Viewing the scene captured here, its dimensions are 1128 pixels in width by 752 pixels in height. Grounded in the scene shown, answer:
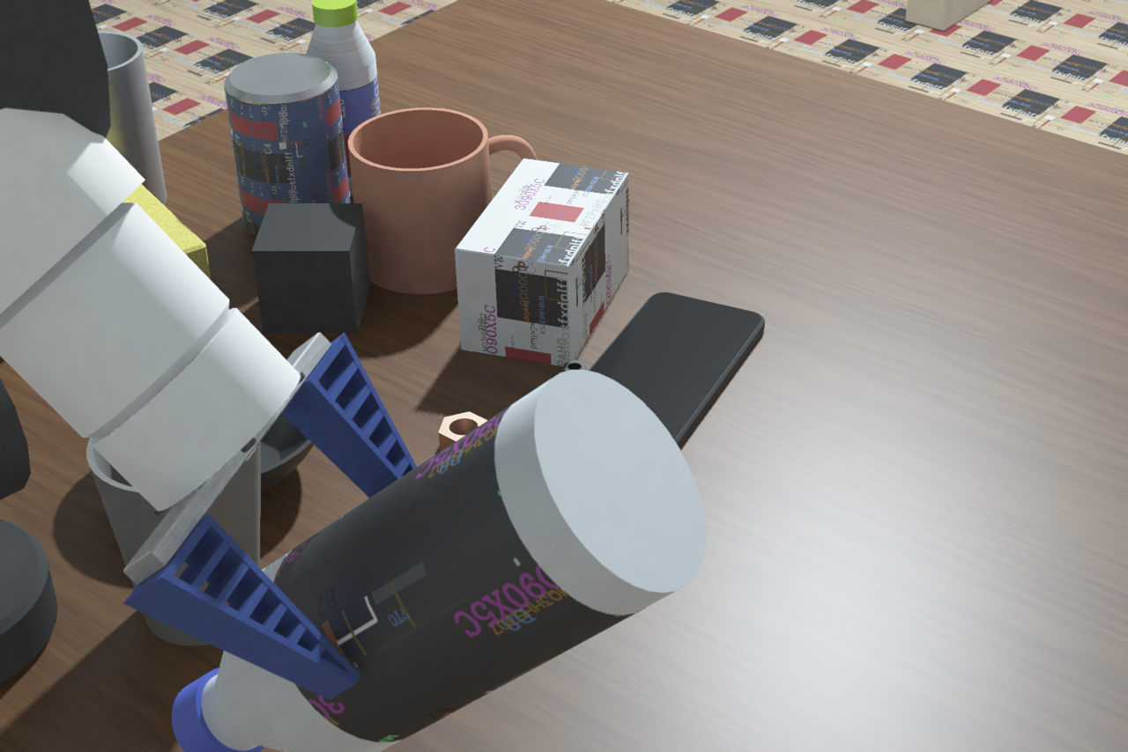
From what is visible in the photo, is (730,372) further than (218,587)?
Yes

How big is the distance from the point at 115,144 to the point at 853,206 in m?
0.501

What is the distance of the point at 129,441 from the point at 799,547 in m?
0.536

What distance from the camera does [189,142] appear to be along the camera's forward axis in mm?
1388

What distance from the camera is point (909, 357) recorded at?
1.125 metres

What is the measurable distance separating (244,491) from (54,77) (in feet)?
1.374

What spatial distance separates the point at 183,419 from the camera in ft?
1.647

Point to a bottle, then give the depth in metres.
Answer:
(471, 572), 0.491 metres

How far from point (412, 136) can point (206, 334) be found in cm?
73.9

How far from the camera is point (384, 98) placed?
4.734 feet

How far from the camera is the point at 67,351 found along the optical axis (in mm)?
495

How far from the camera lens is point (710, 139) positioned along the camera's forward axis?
1.371m

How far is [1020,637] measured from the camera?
0.917m

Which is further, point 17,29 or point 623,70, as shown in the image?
point 623,70

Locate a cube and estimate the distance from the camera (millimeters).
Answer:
(311,268), 1137 millimeters

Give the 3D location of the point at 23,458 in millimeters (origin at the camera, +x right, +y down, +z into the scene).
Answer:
(-254, 39, 877)

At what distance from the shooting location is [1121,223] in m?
1.254

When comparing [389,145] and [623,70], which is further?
[623,70]

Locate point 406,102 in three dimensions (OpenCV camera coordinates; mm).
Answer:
(-121, -210, 1435)
